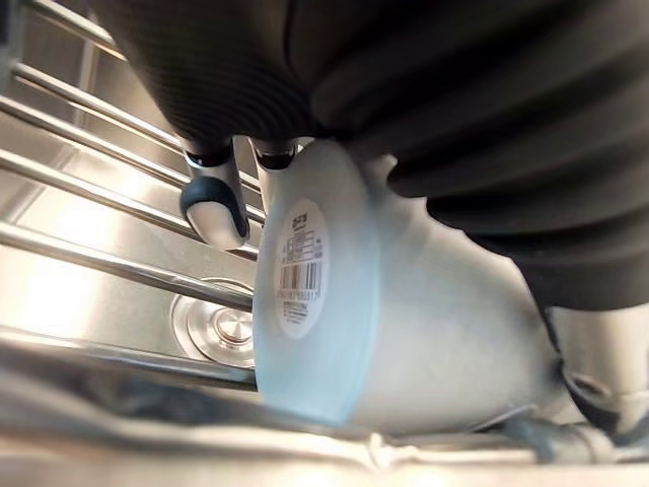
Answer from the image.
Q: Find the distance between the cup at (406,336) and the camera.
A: Approximately 0.075 m.
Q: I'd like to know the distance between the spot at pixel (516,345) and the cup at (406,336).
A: Approximately 0.030 m.
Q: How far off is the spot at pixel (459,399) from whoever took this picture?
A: Approximately 0.082 m.
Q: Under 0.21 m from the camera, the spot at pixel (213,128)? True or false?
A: True.
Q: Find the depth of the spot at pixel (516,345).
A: Approximately 0.080 m.
